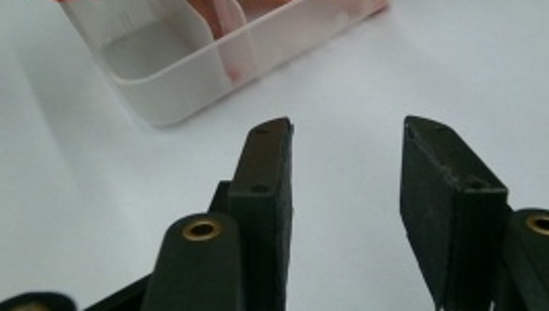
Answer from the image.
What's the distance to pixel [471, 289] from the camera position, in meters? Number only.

0.08

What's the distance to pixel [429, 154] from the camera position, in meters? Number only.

0.08

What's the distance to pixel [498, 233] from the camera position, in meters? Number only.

0.07

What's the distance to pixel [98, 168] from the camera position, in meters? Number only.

0.29

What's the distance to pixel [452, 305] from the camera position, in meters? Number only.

0.08

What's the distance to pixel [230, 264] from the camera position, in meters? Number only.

0.06

